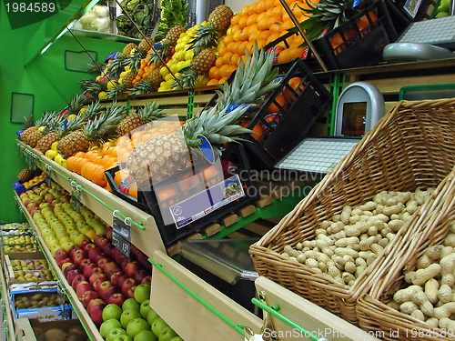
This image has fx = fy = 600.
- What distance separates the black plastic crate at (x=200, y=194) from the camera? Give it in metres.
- 1.92 m
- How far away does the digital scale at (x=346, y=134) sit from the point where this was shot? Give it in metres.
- 2.02 m
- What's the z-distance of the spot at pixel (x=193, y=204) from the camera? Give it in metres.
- 1.91 m
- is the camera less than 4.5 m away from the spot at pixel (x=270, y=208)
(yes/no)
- Yes
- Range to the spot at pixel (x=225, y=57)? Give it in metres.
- 2.89 m
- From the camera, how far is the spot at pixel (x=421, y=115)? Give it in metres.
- 1.69 m
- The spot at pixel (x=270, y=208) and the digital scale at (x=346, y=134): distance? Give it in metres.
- 0.36 m
